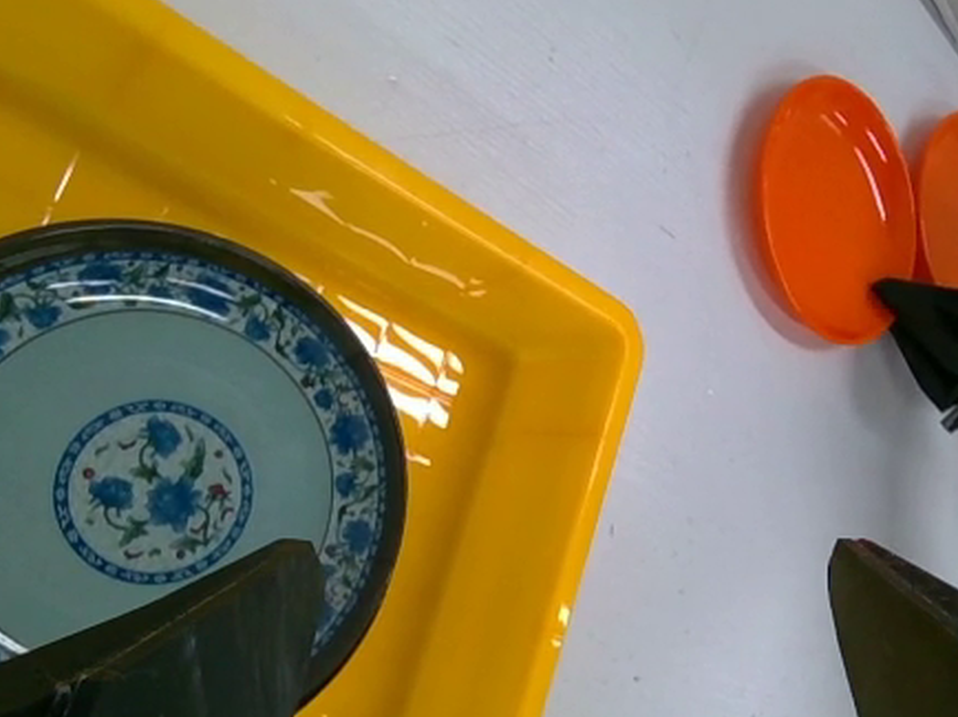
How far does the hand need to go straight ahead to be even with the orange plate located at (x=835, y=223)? 34.1 centimetres.
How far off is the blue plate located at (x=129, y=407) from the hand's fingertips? Looks like 16.3 centimetres.
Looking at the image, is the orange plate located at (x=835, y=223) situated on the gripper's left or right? Right, I think.
